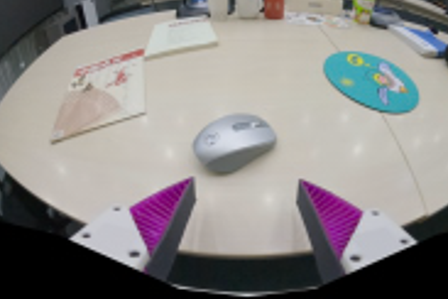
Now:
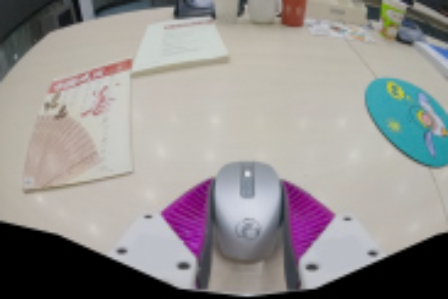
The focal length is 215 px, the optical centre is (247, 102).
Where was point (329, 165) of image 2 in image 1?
[284, 104]
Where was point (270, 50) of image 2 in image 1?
[252, 37]
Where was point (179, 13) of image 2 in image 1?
[181, 14]
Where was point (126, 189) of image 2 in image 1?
[140, 123]
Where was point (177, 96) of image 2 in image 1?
[179, 69]
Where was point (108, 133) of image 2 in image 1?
[128, 94]
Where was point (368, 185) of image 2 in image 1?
[316, 117]
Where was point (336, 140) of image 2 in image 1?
[293, 90]
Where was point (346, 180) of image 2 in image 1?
[297, 113]
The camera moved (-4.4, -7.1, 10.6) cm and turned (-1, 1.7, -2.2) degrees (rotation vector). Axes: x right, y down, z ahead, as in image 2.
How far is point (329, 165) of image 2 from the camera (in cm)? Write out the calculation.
In image 1: (284, 104)
Lens distortion: too large to triangulate
Depth ≈ 22.0 cm
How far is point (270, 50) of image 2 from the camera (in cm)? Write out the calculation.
In image 1: (252, 37)
Lens distortion: small
Corrected for the turn = (252, 37) rotated by (1, -1.7, 2.2) degrees = (248, 33)
Disparity in x = 248 - 270 = -22 px
Pixels from centre = 248 - 247 = 1 px
Depth = (focal length × move right - pixels from centre × move ahead) / disparity = (215 × (-4.4) - 1 × 10.6) / (-22) = (-946 - 10.6) / (-22) = -956.6 / (-22) = 43.5 cm
